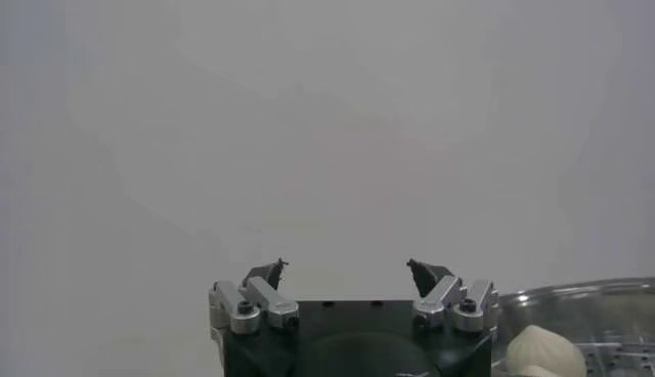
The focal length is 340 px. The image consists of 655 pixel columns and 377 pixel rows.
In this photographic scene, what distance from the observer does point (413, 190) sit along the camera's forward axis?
643 millimetres

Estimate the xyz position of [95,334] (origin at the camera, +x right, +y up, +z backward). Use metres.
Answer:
(-0.402, -0.248, -0.574)

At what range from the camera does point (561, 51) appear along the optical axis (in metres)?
0.669

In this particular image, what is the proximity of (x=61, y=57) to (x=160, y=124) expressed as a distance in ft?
0.603

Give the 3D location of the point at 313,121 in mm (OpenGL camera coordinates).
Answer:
(-29, 126, -621)

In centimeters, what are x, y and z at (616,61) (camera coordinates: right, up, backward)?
(58.5, 26.0, -67.9)

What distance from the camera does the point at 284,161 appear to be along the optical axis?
615 millimetres

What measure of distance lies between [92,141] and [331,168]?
16.40 inches

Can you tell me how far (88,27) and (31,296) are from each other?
0.461 m

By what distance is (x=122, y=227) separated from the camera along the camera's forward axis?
0.583 meters

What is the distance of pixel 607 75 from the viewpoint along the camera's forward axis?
681mm

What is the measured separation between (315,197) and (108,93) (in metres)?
0.398

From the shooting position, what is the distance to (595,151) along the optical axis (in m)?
0.695

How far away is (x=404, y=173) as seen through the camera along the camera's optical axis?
0.643 meters

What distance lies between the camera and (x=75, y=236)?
576mm

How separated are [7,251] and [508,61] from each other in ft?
3.179

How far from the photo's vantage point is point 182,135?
592mm

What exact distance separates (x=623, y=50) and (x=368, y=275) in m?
0.686
